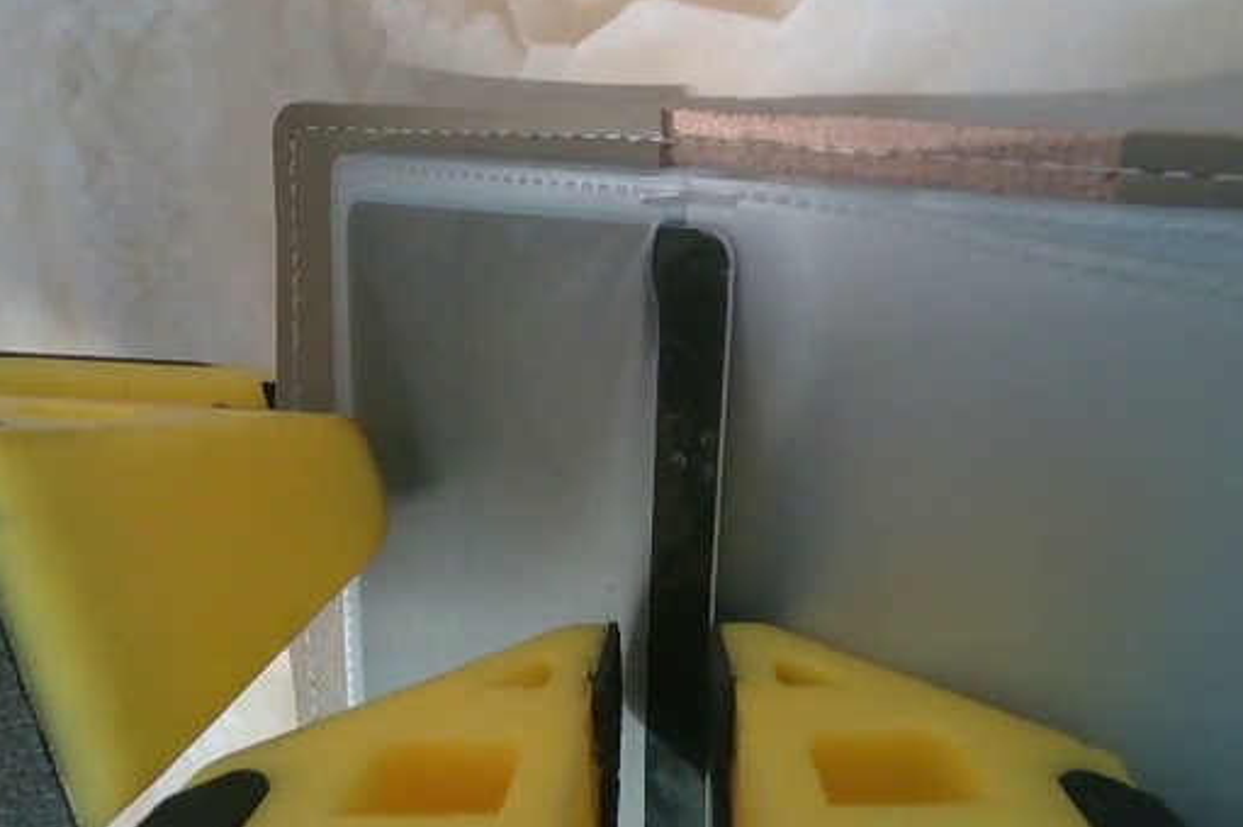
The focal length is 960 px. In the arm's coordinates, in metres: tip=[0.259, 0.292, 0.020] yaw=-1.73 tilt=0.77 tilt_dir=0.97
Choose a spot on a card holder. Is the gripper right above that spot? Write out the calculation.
Card holder: at (1078, 460)
Where the gripper would land: (692, 657)
Gap right in the picture ~ 0.035 m
Gap up in the picture ~ 0.027 m
Picture right, in the arm's axes = (cos(yaw), sin(yaw)) = (cos(-1.73), sin(-1.73)) = (-0.159, -0.987)
Picture up, in the arm's axes = (-sin(yaw), cos(yaw)) = (0.987, -0.159)
Move = gap right * picture right + gap up * picture up = 0.035 * (-0.159, -0.987) + 0.027 * (0.987, -0.159) = (0.021, -0.039) m
Target = tip + move = (0.259, 0.292) + (0.021, -0.039) = (0.280, 0.253) m
Distance to move = sqrt(0.021**2 + (-0.039)**2) = 0.044 m
Lined up (within 0.02 m)? 0.044 >= 0.02, so no
